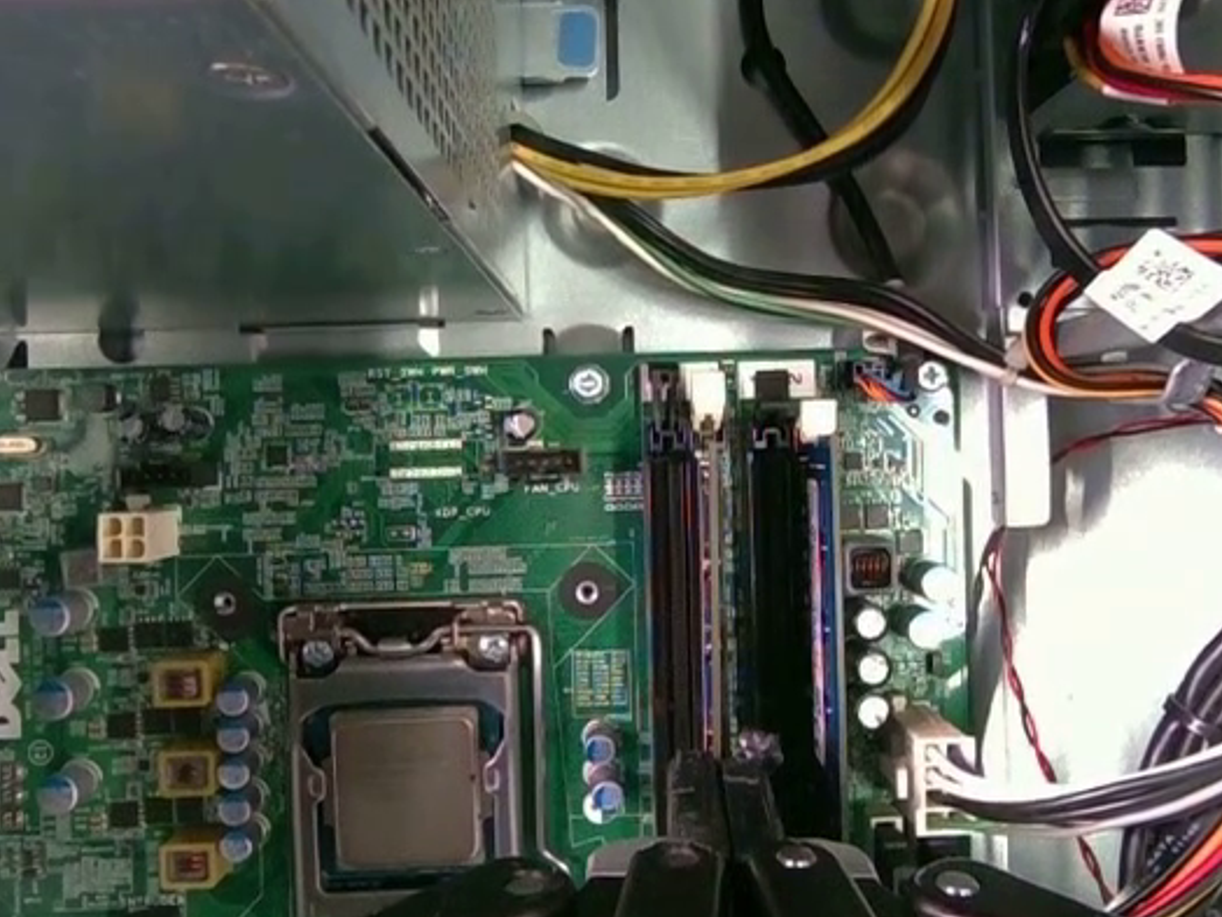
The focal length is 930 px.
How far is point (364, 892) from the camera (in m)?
0.186
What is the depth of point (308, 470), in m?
0.192
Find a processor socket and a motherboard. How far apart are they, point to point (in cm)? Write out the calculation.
Processor socket: pixel (402, 773), depth: about 18.6 cm
Motherboard: pixel (383, 493), depth: about 19.3 cm
Gap in the image plane: about 5.7 cm
Depth gap = 19.3 - 18.6 = 0.7 cm
Total distance = sqrt(gap in the image plane^2 + depth gap^2) = sqrt(5.7^2 + 0.7^2) = 5.7 cm
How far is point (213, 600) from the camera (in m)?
0.191
